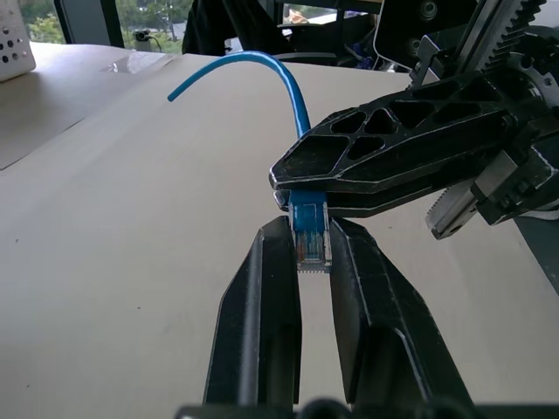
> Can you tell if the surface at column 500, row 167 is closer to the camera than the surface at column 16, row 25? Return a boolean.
True
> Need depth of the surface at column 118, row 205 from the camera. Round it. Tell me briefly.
Approximately 25 centimeters.
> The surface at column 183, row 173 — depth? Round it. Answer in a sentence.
That's 28 centimeters.
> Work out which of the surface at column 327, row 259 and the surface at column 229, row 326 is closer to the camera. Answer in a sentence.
That's the surface at column 229, row 326.
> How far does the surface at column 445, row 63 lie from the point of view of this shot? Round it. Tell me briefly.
Looks like 12 centimeters.
